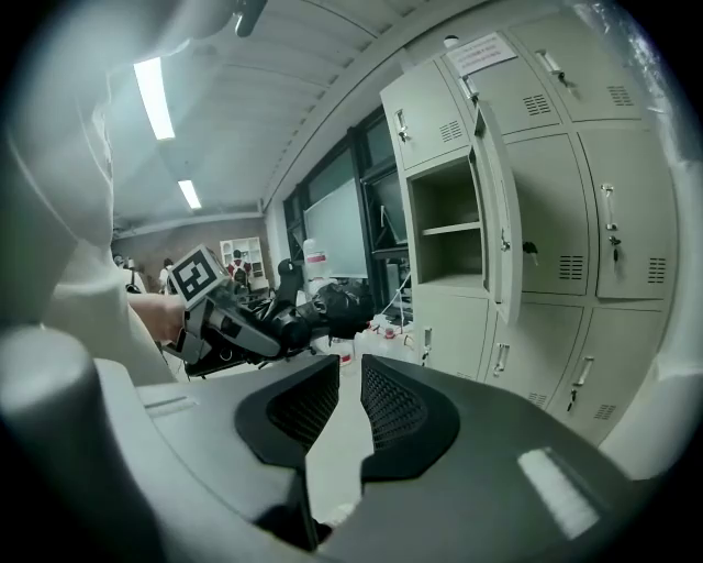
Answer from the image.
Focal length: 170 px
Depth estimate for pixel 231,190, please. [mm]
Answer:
2824 mm
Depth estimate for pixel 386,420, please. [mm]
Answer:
76 mm
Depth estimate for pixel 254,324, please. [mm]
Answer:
208 mm
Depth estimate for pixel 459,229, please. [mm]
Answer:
503 mm
